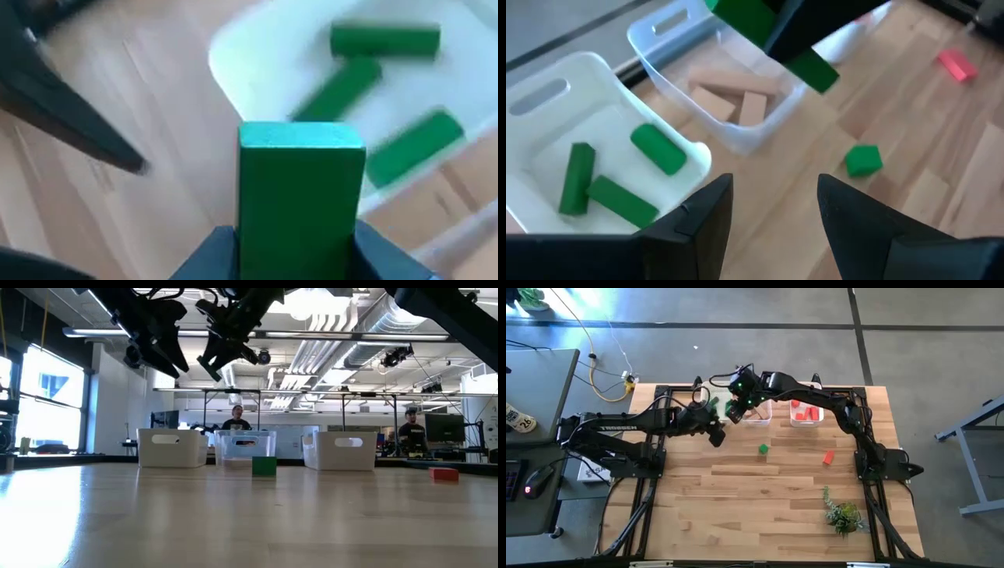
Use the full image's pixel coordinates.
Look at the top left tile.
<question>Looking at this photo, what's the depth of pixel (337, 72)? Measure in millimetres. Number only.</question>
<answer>333</answer>
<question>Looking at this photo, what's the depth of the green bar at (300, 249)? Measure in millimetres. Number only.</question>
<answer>93</answer>
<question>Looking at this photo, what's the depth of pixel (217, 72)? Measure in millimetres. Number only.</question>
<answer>286</answer>
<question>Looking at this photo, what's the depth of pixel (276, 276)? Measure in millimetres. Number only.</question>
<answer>95</answer>
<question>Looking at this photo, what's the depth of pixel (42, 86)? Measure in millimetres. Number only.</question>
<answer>134</answer>
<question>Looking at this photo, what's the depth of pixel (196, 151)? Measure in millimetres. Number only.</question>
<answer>352</answer>
